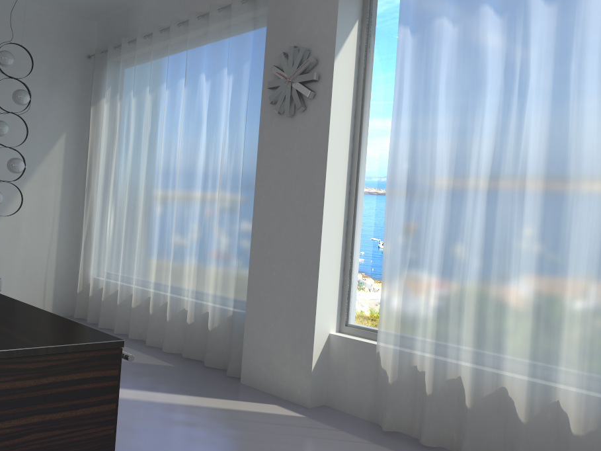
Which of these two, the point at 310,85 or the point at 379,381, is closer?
the point at 379,381

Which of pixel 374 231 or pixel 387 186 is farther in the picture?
pixel 374 231

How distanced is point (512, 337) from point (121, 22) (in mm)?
5529

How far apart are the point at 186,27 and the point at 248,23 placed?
0.97 meters

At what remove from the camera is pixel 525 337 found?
2.97 m

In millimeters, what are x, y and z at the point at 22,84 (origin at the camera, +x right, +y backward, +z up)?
(-3054, -6503, 1542)

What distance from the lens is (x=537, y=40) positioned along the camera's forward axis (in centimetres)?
305

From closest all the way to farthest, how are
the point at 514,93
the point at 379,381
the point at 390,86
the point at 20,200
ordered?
the point at 514,93 < the point at 379,381 < the point at 390,86 < the point at 20,200

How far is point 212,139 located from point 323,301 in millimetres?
1898

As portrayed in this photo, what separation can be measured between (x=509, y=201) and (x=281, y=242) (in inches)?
68.0

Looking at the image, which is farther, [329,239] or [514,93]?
[329,239]

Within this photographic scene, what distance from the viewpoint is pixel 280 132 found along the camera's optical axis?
4353mm

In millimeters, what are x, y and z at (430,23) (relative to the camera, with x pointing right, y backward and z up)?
(792, -3551, 1227)

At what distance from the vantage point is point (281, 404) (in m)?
4.02

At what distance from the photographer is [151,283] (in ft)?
18.9

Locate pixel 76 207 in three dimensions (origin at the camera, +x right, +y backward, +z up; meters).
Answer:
(-2.64, -6.98, 0.21)

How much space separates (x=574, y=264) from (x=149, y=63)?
4.68 metres

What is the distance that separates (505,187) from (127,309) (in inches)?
165

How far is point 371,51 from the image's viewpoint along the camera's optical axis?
13.6 feet

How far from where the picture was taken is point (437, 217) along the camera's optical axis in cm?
344

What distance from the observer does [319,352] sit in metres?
4.01

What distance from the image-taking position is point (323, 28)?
4092 mm

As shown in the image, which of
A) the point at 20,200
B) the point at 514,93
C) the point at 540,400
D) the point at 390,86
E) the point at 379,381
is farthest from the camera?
the point at 20,200
